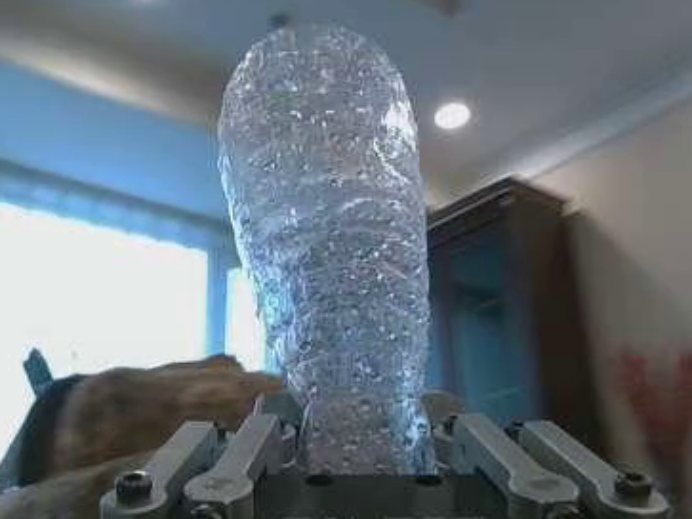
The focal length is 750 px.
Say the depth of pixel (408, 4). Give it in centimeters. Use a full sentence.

Relative to the camera, pixel (408, 4) sits at a depth of 296.0 cm.

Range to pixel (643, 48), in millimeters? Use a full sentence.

From the lens, pixel (643, 48) is about 3291 mm away.

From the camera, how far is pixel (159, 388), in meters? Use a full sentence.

From the lens, pixel (159, 388) is about 1.765 m away.

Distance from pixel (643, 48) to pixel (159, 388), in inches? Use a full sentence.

Taking depth into account, pixel (159, 388) and pixel (643, 48) are 103.2 in apart.

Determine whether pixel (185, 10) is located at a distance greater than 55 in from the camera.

Yes

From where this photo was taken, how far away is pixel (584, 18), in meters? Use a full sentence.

Measured from the camera, pixel (584, 18) is 3.103 m away.

